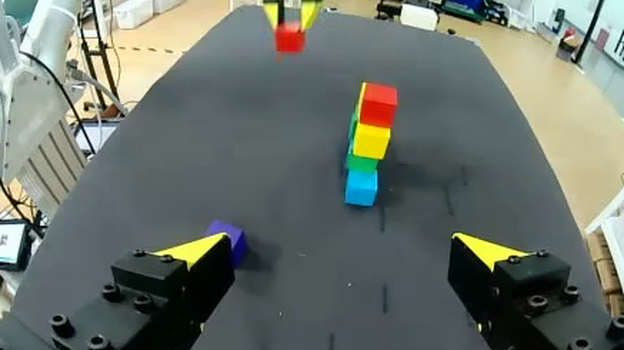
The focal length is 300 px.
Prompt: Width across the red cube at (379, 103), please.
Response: Approximately 33 mm

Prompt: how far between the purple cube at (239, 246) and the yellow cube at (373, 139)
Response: Approximately 160 mm

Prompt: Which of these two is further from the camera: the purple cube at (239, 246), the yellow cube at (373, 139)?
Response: The yellow cube

